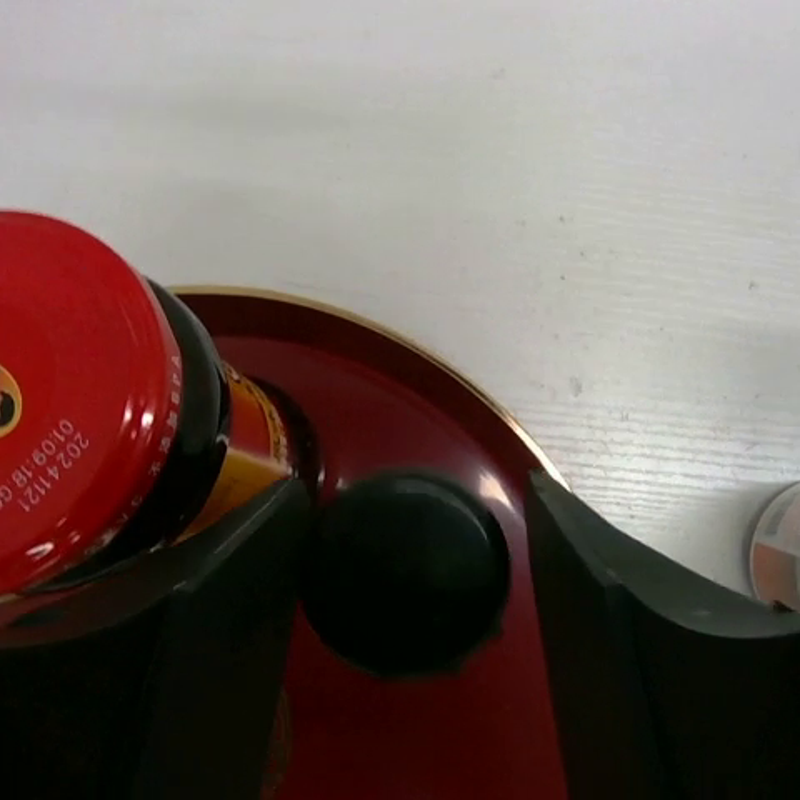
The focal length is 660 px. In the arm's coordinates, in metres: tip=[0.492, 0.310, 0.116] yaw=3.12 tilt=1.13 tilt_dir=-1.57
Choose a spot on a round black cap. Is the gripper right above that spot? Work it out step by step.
Round black cap: pixel (409, 575)
Going straight down, the gripper lands at: (414, 490)
Gap right in the picture: about 0.001 m
Gap up in the picture: about -0.019 m
Picture right, in the arm's axes = (cos(yaw), sin(yaw)) = (cos(3.12), sin(3.12)) = (-1.000, 0.022)
Picture up, in the arm's axes = (-sin(yaw), cos(yaw)) = (-0.022, -1.000)
Move = gap right * picture right + gap up * picture up = 0.001 * (-1.000, 0.022) + (-0.019) * (-0.022, -1.000) = (-0.001, 0.019) m
Goal = tip + move = (0.492, 0.310) + (-0.001, 0.019) = (0.491, 0.329) m
Distance to move = sqrt((-0.001)^2 + 0.019^2) = 0.019 m
Lined up (within 0.02 m)? 0.019 < 0.02, so yes
